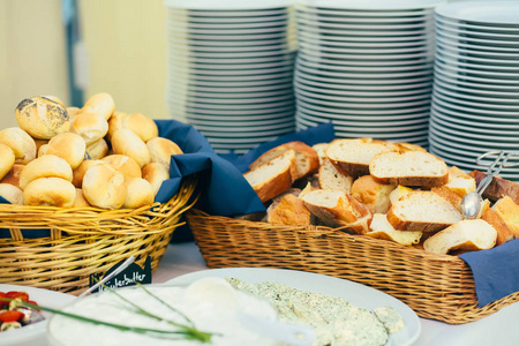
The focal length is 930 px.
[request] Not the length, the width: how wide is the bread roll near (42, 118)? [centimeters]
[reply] about 7.1 centimeters
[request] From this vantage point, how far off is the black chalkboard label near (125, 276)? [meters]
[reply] about 1.106 meters
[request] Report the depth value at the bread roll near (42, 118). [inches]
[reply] about 46.6 inches
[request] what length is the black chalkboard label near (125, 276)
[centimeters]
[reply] about 7.5 centimeters
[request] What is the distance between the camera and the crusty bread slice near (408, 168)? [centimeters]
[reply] about 122.1 centimeters
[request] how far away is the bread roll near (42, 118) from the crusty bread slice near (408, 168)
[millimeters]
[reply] about 480 millimeters
